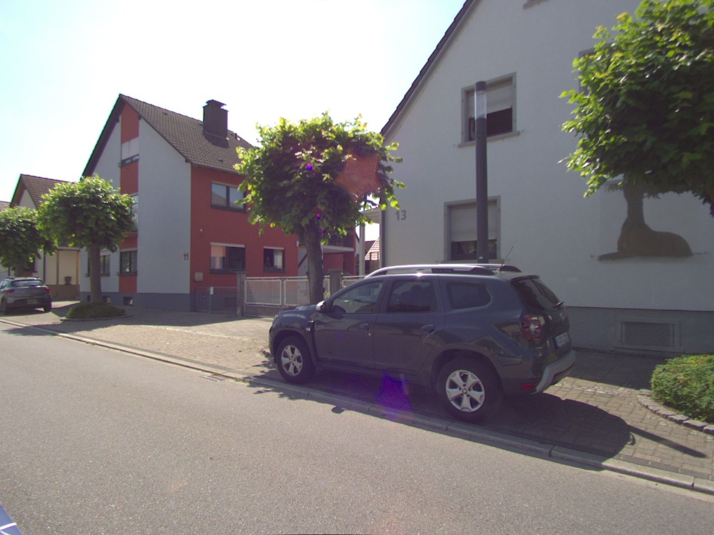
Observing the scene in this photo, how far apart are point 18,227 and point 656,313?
26.2m

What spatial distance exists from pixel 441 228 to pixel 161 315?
453 inches

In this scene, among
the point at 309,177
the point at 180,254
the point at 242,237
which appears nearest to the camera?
the point at 309,177

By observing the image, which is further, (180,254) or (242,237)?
(242,237)

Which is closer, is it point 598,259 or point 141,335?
point 598,259

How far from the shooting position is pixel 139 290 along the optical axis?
67.5 ft

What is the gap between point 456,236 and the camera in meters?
11.1

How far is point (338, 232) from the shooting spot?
10919 mm

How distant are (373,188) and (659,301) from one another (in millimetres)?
5554

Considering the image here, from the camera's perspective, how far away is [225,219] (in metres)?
19.5

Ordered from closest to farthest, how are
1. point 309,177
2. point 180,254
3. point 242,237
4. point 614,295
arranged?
point 309,177 < point 614,295 < point 180,254 < point 242,237

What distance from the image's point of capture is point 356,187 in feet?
26.7

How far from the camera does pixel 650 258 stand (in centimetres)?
857

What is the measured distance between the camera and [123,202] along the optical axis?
1647cm

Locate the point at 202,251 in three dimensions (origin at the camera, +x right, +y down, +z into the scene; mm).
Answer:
(-6591, -659, 18565)

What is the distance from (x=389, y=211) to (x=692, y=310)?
666cm

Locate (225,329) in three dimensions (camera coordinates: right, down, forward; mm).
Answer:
(-3747, 1717, 12386)

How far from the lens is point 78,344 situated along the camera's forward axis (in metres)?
10.0

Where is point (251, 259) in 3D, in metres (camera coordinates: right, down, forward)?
(-4.99, -0.39, 20.63)

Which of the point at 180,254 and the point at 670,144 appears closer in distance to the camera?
the point at 670,144

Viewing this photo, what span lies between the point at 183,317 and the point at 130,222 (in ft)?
14.9

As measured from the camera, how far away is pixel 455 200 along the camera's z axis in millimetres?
10976

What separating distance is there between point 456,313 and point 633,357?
497 centimetres
